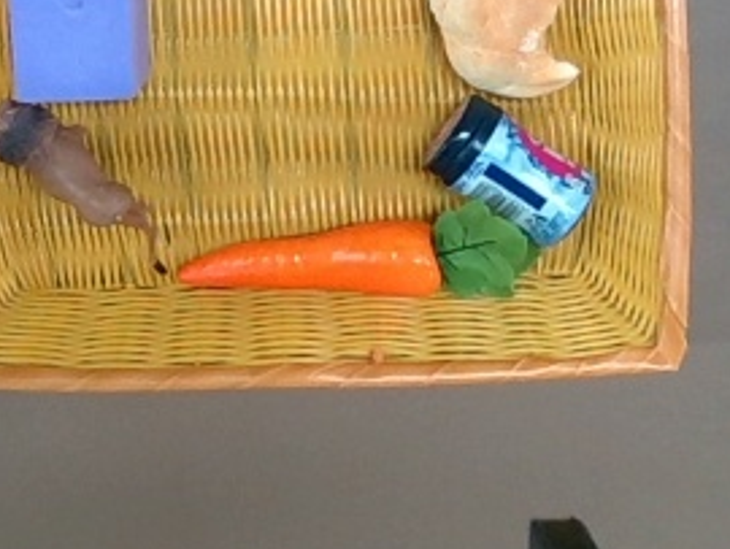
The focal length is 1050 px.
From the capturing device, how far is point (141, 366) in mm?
535

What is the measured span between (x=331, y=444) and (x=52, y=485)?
0.536ft

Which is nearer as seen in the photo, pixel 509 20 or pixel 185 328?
pixel 509 20

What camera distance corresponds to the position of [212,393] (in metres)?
0.60

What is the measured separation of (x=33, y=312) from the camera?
56.2 cm

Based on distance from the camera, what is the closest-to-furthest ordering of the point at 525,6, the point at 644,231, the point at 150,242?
the point at 525,6 < the point at 644,231 < the point at 150,242

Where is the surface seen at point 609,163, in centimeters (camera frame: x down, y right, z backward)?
(-5.8, 12.5, -54.5)

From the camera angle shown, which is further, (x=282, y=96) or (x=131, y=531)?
(x=131, y=531)

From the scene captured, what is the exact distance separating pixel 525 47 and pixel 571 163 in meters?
0.06

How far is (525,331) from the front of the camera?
1.807ft

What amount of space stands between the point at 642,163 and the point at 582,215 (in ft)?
0.13

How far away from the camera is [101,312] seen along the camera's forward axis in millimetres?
563

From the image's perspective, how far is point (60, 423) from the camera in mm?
602

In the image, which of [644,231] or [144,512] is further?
[144,512]

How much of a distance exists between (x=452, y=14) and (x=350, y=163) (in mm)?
101

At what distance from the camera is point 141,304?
0.57 metres

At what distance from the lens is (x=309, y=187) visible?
56.4 cm

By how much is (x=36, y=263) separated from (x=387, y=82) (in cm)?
21.7

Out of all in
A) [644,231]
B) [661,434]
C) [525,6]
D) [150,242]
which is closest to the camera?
[525,6]

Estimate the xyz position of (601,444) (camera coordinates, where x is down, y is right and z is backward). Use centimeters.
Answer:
(9.3, 13.1, -60.8)

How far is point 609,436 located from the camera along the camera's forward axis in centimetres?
60.7

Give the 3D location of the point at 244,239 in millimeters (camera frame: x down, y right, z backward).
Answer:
(-20, -66, -571)

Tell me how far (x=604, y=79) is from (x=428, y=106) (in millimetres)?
90
